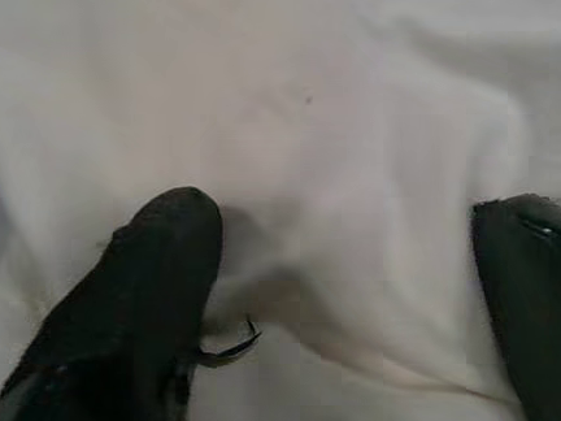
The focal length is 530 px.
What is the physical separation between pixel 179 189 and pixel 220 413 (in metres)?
0.04

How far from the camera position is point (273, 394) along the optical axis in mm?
92

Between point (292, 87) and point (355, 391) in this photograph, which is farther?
point (292, 87)

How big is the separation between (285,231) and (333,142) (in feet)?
0.07

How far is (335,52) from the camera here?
0.374 feet

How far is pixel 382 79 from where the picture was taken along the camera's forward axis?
0.363 ft

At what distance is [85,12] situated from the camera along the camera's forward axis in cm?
13.2

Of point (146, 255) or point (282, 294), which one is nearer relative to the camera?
point (146, 255)

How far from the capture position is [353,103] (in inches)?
4.29

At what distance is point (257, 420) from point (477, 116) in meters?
0.07

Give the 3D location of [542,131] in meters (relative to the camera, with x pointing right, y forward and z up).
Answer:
(0.052, 0.102, 0.016)

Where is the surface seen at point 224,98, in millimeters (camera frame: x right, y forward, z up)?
(-12, 114, 24)

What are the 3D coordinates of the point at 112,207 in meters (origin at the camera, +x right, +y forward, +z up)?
(-0.035, 0.111, 0.001)

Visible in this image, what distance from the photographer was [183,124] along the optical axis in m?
0.11

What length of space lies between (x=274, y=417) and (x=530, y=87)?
0.08 metres

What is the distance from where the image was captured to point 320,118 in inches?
4.27

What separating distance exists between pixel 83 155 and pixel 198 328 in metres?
0.05

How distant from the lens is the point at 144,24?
0.410 feet

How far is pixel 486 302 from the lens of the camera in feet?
0.30
